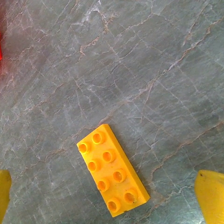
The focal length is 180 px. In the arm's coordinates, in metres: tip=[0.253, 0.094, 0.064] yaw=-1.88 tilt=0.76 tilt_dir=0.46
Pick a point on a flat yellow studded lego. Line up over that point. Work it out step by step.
Flat yellow studded lego: pixel (112, 170)
Spot straight below the gripper: (140, 161)
Gap right in the image ≈ -0.019 m
Gap up in the image ≈ -0.007 m
Image right, in the arm's axes = (cos(yaw), sin(yaw)) = (cos(-1.88), sin(-1.88)) = (-0.304, -0.953)
Image up, in the arm's axes = (-sin(yaw), cos(yaw)) = (0.953, -0.304)
Move = gap right × image right + gap up × image up = -0.019 × (-0.304, -0.953) + (-0.007) × (0.953, -0.304) = (-0.001, 0.020) m
Goal = tip + move = (0.253, 0.094) + (-0.001, 0.020) = (0.252, 0.114) m
Length of the move = √((-0.001)² + 0.020²) = 0.02002 m
Lined up already (within 0.02 m)? 0.02002 ≥ 0.02, so no
